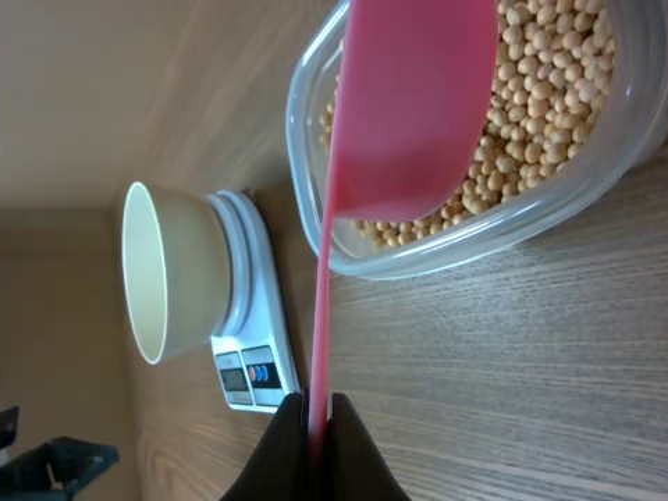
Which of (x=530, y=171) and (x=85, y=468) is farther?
(x=85, y=468)

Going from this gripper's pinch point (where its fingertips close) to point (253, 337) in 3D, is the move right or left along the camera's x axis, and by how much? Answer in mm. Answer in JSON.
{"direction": "left", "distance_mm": 69}

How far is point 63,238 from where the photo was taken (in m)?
1.089

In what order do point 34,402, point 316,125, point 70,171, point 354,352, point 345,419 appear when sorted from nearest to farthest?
point 345,419 → point 316,125 → point 354,352 → point 70,171 → point 34,402

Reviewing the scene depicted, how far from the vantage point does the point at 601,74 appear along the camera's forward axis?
5.87 inches

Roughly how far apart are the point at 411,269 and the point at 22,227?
3.837ft

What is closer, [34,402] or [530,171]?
[530,171]

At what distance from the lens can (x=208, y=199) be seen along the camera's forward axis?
42.7 centimetres

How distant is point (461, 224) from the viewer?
15.9 centimetres

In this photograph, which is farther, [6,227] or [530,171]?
[6,227]

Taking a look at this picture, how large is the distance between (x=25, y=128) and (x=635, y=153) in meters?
0.865

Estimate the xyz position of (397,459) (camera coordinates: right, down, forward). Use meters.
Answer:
(0.041, 0.136, 0.293)

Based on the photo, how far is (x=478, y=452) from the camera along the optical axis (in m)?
0.241

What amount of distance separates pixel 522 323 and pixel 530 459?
0.065 m

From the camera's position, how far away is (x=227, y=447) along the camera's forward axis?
54.7 cm

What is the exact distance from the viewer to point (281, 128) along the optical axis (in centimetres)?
38.9

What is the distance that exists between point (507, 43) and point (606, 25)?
0.114 ft

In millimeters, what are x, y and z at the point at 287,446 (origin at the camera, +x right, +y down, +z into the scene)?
(-7, 30, 69)

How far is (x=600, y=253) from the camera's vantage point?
0.607 ft

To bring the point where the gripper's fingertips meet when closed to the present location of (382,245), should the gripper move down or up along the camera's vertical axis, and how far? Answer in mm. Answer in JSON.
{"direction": "up", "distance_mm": 37}

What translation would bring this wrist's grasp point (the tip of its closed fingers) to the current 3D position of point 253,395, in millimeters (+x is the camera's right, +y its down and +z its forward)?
(-74, 105, 337)

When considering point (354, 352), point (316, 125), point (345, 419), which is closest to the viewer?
point (345, 419)

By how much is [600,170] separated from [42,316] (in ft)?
3.925

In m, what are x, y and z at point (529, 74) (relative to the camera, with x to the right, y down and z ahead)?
(0.074, -0.066, 0.172)

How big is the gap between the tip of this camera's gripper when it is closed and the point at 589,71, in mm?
144

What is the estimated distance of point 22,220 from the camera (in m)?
1.053

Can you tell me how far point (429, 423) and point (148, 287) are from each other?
0.337 meters
